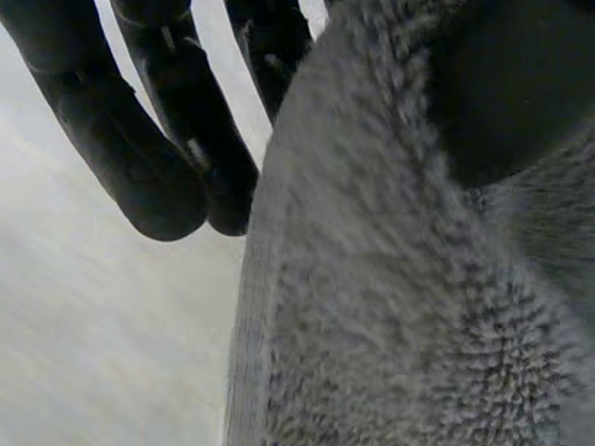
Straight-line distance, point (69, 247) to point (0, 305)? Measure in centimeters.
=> 8.5 centimeters.
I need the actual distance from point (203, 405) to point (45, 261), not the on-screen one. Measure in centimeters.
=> 21.7 centimeters.
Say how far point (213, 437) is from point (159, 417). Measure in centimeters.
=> 5.6 centimeters.
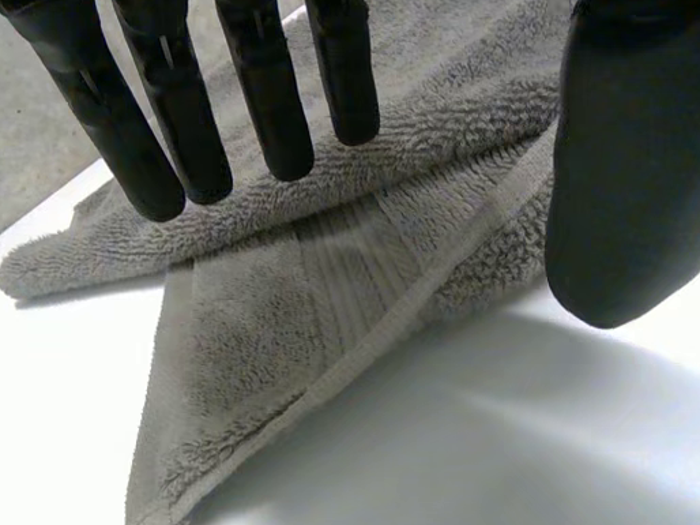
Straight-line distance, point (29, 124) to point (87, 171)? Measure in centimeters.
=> 7.5 centimeters.
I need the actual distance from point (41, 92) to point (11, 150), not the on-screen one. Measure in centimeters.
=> 7.2 centimeters.
